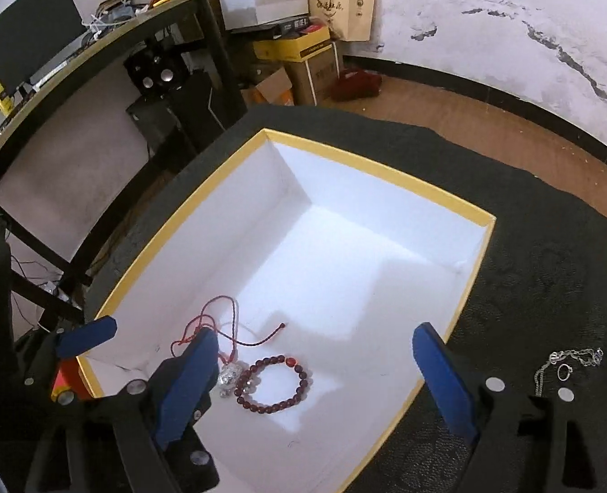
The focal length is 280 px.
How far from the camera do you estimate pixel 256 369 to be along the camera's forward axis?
0.835ft

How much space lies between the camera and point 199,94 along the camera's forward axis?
85.3cm

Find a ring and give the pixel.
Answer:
[559, 373]

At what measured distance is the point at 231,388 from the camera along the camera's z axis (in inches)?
9.85

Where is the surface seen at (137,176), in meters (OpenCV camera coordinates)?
(-0.805, -0.344, 1.138)

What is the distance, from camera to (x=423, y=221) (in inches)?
9.20

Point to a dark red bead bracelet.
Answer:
(275, 385)

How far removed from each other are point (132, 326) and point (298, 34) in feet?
3.931

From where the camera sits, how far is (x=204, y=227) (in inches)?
10.93

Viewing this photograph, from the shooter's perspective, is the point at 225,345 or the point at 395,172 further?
the point at 225,345

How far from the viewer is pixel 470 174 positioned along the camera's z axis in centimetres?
32.8

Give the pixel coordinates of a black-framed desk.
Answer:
(90, 65)

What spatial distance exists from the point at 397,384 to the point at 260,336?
5.75 inches

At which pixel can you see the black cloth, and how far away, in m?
(541, 277), 0.234 m

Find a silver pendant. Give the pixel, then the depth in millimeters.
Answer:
[230, 378], 252 millimeters

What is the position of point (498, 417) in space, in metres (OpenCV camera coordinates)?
(0.052, 0.046, 0.049)

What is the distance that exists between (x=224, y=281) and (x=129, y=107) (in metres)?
1.072

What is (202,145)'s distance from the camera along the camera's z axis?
98.3 centimetres

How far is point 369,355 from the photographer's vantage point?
24.3 cm

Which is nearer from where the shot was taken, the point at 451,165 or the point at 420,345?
the point at 420,345

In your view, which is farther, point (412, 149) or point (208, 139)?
point (208, 139)

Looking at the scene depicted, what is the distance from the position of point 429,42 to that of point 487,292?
1.416 m

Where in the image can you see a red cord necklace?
(207,317)
